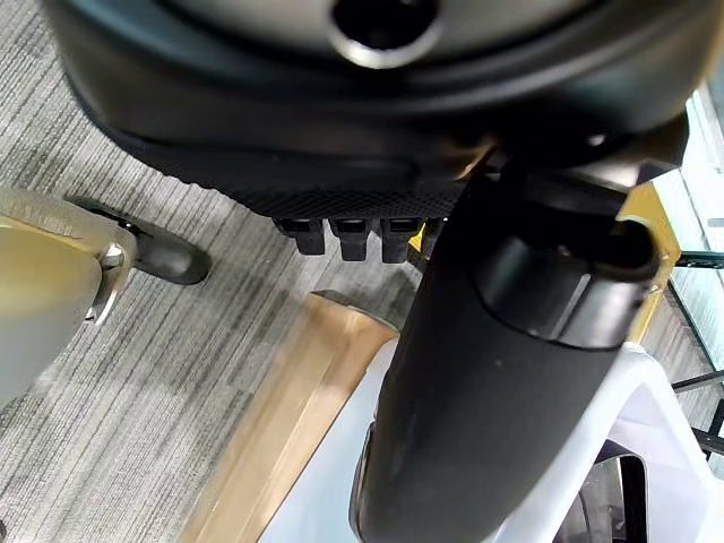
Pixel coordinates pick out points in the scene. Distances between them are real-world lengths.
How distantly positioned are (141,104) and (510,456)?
3.81 inches

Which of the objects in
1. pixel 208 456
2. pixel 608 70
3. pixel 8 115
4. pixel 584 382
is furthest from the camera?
pixel 208 456

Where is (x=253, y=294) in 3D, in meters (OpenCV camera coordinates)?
(-0.212, 0.013, 0.583)

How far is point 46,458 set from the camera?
0.488 metres

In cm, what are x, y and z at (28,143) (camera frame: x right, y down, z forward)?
(-44.9, -18.5, 43.3)

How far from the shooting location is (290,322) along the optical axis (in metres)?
0.620

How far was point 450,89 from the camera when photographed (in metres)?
0.050

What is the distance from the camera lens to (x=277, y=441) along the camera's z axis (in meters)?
0.499

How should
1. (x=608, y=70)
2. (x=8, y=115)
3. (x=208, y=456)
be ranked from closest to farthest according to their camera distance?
(x=608, y=70) < (x=8, y=115) < (x=208, y=456)

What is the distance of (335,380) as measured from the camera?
0.480 meters

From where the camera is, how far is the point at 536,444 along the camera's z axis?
0.254 feet

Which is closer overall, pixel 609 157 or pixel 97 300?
pixel 609 157

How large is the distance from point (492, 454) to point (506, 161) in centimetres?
6.4

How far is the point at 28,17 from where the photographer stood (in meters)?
0.412

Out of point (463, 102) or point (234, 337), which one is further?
point (234, 337)

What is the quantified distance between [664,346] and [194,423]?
140.8 cm

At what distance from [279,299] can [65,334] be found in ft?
1.340

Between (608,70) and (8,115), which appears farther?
(8,115)

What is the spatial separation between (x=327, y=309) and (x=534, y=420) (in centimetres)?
51.3

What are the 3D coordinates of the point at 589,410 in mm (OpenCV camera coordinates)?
(145, 85, 238)

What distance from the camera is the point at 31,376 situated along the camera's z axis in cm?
17.3

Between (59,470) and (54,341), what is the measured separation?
1.598 feet

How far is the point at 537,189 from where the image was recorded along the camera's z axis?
0.214ft
